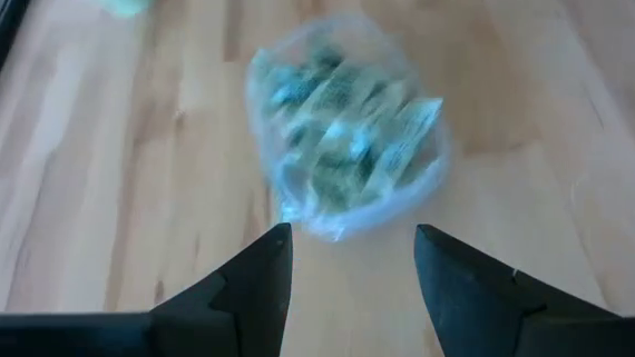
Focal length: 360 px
Operator: What is the direct line distance between point 334,90 and point 189,284 in millimeters?
Robot: 159 millimeters
Operator: Would you say point 189,284 sits under 190 millimeters away from the camera?
Robot: Nope
Operator: How far from the camera would you say point 349,138 is in millimeters?
Robot: 199 millimeters
Operator: From the camera's point of view, is point 494,22 or point 556,136 farther away?
Robot: Point 494,22
